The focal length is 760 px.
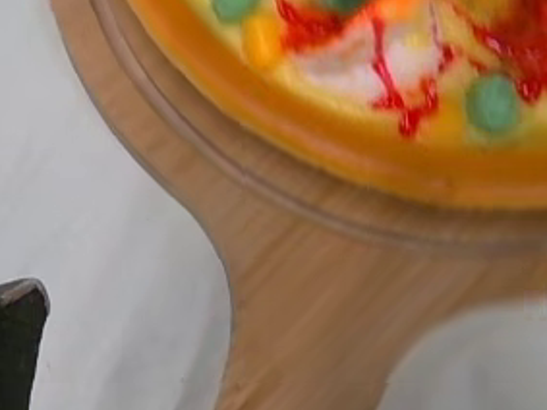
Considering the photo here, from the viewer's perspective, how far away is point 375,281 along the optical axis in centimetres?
15.8

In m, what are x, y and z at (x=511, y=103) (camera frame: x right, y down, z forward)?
(0.046, -0.020, 0.149)

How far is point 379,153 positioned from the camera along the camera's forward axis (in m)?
0.146

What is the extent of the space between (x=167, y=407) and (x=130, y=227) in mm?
40

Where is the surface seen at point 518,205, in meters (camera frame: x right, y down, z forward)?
(0.047, 0.000, 0.146)

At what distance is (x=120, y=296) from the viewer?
0.535 ft

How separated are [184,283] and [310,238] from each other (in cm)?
3.0

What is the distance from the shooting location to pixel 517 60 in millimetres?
152

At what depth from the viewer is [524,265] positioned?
0.163m

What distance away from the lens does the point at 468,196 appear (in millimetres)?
144

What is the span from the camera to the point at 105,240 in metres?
0.166

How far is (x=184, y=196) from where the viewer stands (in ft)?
0.528

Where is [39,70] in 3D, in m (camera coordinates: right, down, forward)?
(-0.055, -0.031, 0.176)

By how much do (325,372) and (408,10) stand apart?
0.073 m

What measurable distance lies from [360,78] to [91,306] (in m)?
0.074

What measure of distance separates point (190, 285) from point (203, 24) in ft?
0.182

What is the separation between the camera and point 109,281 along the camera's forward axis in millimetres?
164
